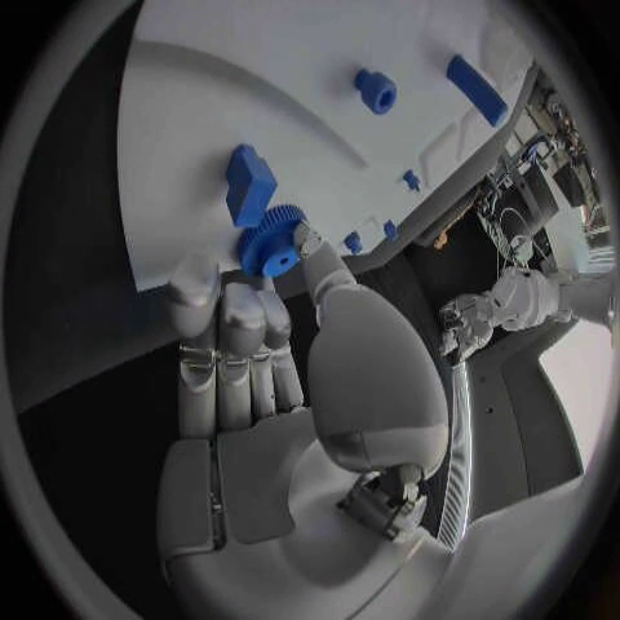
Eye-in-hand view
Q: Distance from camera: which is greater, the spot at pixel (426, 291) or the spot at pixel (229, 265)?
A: the spot at pixel (426, 291)
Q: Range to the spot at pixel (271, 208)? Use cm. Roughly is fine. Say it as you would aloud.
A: eleven centimetres
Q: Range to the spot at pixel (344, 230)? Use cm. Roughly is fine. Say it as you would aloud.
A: twenty centimetres
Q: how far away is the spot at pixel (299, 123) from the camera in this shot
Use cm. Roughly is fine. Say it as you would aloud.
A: seven centimetres
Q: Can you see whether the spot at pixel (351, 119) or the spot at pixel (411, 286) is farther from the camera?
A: the spot at pixel (411, 286)
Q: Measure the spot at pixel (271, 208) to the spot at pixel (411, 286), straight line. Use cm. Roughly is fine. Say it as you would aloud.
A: two hundred fifty-two centimetres
